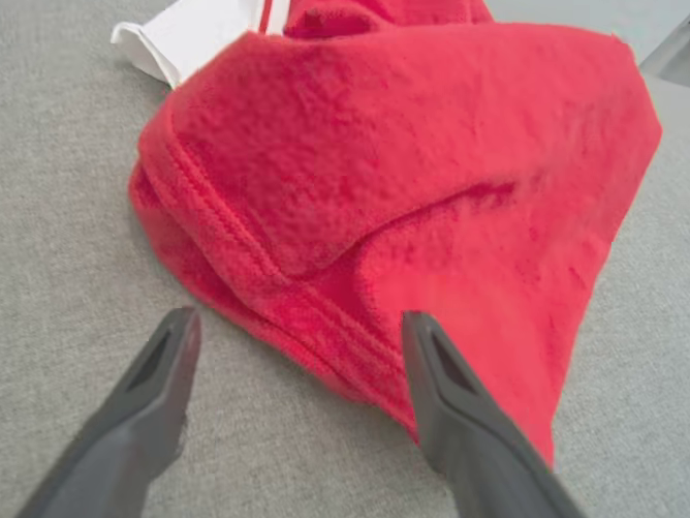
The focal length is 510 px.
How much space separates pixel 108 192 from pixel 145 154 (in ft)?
0.166

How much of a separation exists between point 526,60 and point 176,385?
0.151 metres

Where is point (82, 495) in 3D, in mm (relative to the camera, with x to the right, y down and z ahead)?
(-34, 31, 60)

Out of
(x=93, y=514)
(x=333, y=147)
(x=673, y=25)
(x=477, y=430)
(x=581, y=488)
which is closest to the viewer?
(x=93, y=514)

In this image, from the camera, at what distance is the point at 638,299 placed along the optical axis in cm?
30.5

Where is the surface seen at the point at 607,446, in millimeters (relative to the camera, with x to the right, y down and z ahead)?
(110, 79, 224)

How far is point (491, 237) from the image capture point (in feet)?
0.574

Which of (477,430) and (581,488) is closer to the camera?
(477,430)

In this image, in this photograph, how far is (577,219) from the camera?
20.3cm

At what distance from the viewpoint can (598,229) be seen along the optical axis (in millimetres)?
216

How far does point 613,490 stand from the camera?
210mm

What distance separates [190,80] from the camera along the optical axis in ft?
0.477

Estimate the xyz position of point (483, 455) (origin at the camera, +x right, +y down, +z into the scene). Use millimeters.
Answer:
(20, 29, 76)

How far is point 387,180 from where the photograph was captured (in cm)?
14.2

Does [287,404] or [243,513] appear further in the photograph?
[287,404]

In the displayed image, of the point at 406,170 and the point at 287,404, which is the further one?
the point at 287,404

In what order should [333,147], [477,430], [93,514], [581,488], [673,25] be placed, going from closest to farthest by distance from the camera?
[93,514]
[477,430]
[333,147]
[581,488]
[673,25]

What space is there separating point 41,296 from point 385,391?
0.116 m

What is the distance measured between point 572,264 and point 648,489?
10.3 cm

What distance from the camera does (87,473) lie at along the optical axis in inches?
2.49

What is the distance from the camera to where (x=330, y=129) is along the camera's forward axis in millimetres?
137

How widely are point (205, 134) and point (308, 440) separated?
100 mm

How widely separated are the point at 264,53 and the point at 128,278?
0.089m
